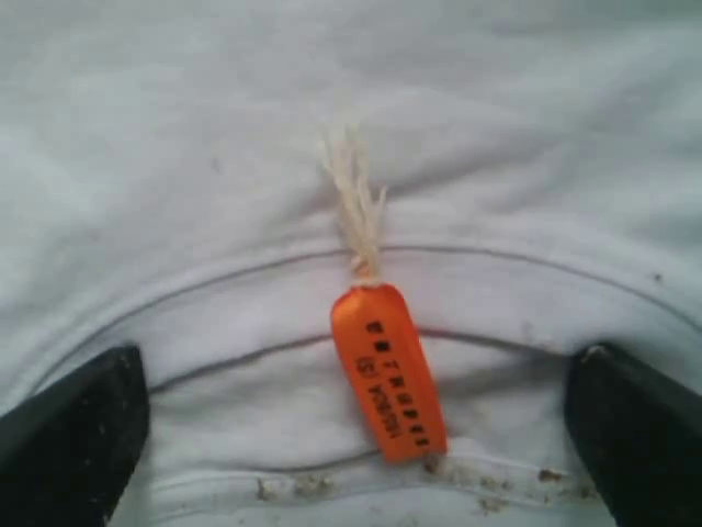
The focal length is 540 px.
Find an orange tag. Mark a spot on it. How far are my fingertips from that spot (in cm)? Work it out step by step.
Where the fingertips would meet: pixel (356, 383), depth ≈ 12.0 cm
Orange tag: pixel (389, 374), depth ≈ 10.2 cm
Forward = object depth - fingertip depth = 10.2 - 12.0 = -1.8 cm
Right of the fingertips ≈ 0.6 cm
Down from the fingertips ≈ -0.6 cm
Distance = √(forward² + right² + down²) = √((-1.8)² + 0.6² + (-0.6)²) = 2.0 cm
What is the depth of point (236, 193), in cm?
10.8
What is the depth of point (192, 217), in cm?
10.9
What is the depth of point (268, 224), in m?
0.110
